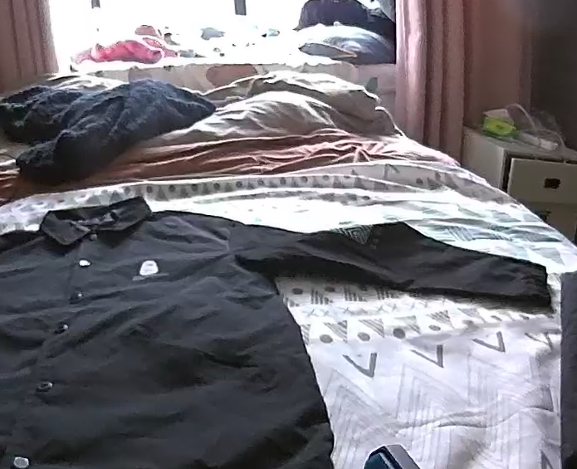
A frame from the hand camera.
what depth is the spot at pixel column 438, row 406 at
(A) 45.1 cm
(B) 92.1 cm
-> A
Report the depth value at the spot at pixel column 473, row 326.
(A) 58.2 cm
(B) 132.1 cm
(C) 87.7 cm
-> A
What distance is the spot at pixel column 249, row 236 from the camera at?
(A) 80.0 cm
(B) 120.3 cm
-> A
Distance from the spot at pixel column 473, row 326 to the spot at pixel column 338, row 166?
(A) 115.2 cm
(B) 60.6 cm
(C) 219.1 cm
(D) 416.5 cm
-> B
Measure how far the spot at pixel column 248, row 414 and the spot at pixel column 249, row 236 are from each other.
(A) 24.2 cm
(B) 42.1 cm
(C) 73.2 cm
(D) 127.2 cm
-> B
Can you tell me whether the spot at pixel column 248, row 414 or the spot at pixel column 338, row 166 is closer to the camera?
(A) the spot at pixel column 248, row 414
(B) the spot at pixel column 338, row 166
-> A
